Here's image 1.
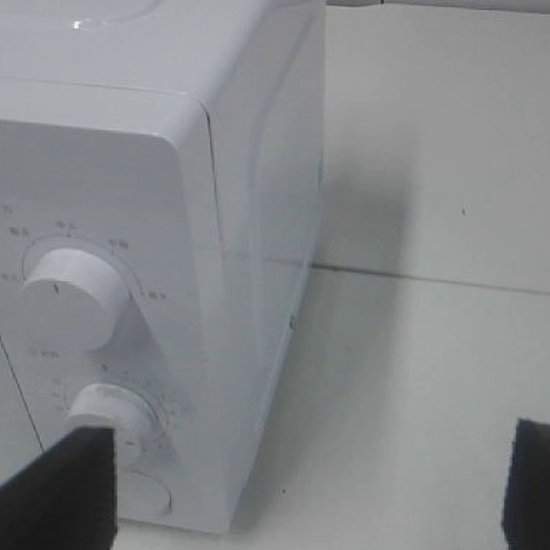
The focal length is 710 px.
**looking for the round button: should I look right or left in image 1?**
left

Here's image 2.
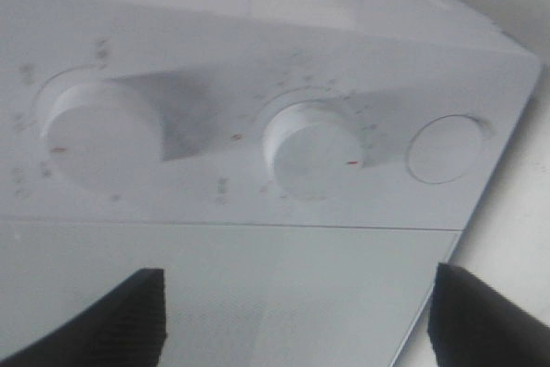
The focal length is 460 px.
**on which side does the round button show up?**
right

